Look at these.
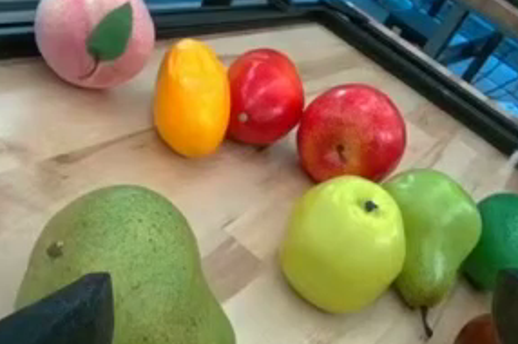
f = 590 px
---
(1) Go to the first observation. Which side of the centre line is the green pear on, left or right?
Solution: Right.
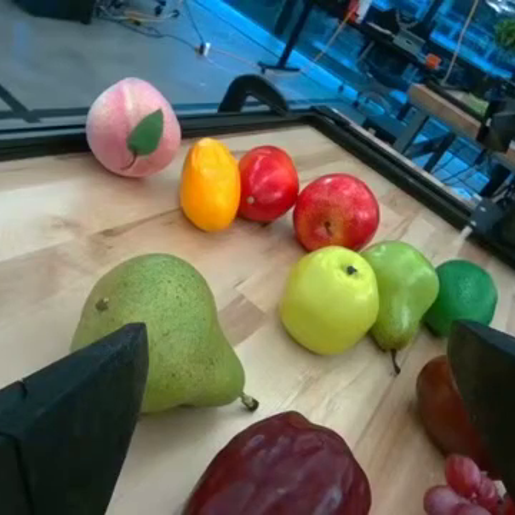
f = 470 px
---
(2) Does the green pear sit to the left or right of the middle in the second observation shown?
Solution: Right.
